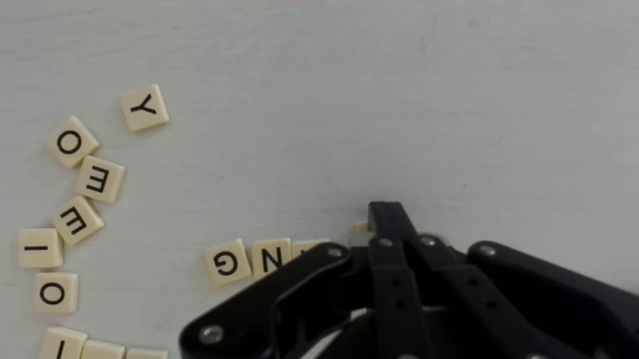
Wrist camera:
Give the range difference of the spot at column 181, row 108 relative to the spot at column 545, row 269. I need it in cm. No need to be exact.
Answer:
7 cm
What's the depth to the nearly hidden tile near column 361, row 228 (cm)? No need to be exact.
Answer:
18 cm
Compute the depth of the spot at column 28, row 121 in camera coordinates. I need it in cm. No need to be exact.
Answer:
18 cm
Where along the depth axis is the spot at column 104, row 92, counting from the camera (cm)? No need to be exact.
Answer:
18 cm
Measure the nearly hidden tile near column 361, row 228 to the spot at column 104, row 92, straight line. I need it in cm. No need to be exact.
Answer:
14 cm
How far away does the spot at column 326, row 200 sit from the point where this was shot (cm)? No need to be exact.
Answer:
18 cm
Give the depth of the spot at column 240, row 264 relative to the camera. I need it in cm. No need to be exact.
Answer:
18 cm
i need the depth for the spot at column 297, row 206
I need it in cm. No need to be exact.
Answer:
18 cm
